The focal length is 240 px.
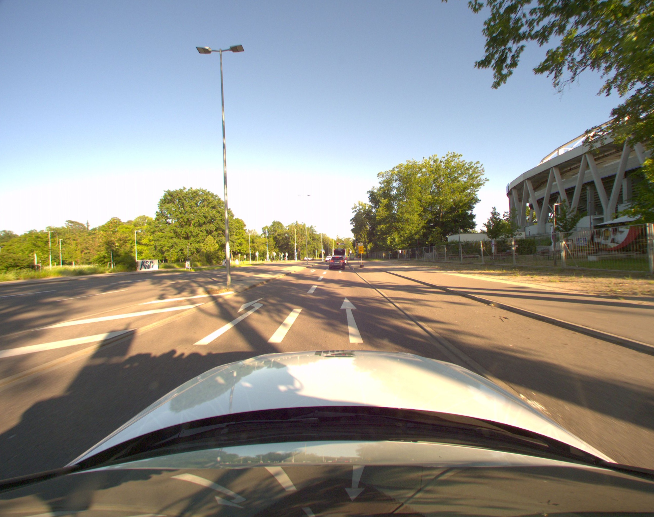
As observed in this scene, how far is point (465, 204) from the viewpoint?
58.7m

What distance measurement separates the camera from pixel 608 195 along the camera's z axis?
49.7 metres

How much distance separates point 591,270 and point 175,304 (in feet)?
60.5

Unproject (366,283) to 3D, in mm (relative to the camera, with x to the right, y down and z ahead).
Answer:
(2044, 1528, 14286)

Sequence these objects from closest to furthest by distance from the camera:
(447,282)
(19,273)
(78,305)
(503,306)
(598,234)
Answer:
(503,306) < (78,305) < (447,282) < (19,273) < (598,234)

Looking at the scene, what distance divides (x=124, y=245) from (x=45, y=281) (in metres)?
13.7

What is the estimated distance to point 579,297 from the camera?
6504 millimetres

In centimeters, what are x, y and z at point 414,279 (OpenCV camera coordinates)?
(468, 122, 1376)

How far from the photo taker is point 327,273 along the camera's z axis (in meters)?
23.8

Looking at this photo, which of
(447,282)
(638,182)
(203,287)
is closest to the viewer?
(447,282)

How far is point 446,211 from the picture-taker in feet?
203

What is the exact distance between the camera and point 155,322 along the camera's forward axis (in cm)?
588

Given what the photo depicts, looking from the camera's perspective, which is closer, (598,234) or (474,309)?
(474,309)

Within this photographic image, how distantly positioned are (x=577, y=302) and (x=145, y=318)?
35.7 feet

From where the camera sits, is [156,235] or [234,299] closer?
[234,299]

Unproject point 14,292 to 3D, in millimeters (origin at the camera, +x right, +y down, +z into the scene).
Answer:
(-15881, 1772, 12246)

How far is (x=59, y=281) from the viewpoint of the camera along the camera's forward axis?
708 inches

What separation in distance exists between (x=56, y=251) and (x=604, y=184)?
289ft

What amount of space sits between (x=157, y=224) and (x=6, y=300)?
57.2 metres

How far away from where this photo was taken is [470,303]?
7.11 m

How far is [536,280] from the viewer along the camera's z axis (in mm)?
10100

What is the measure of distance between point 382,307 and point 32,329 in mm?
8566

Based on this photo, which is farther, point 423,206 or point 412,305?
point 423,206
